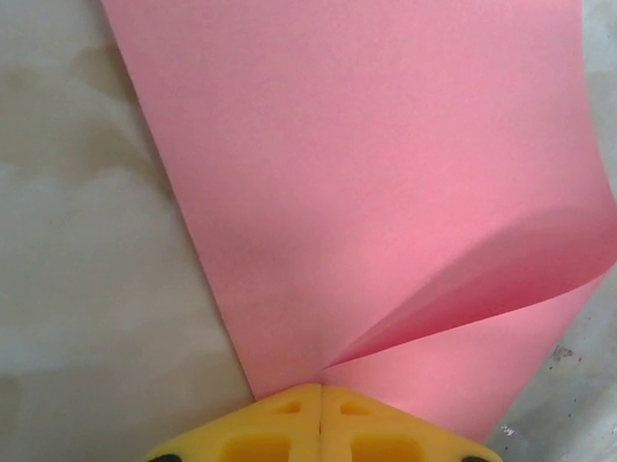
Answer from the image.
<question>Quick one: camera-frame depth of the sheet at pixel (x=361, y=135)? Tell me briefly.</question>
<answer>Around 8.2 centimetres.</answer>
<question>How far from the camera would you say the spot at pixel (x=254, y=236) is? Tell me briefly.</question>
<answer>Looks like 7.7 centimetres.</answer>
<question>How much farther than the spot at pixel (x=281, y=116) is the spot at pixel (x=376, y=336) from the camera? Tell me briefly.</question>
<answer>About 2.3 centimetres further away.</answer>
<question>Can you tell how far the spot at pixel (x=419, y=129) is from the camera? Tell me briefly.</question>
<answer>About 8.8 centimetres from the camera.</answer>
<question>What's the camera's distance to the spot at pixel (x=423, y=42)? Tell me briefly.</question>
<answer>Roughly 8.3 centimetres from the viewpoint.</answer>
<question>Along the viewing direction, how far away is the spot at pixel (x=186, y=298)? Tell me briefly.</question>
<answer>The spot at pixel (x=186, y=298) sits about 7.3 centimetres away.</answer>
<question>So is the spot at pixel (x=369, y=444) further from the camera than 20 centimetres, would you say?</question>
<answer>no</answer>
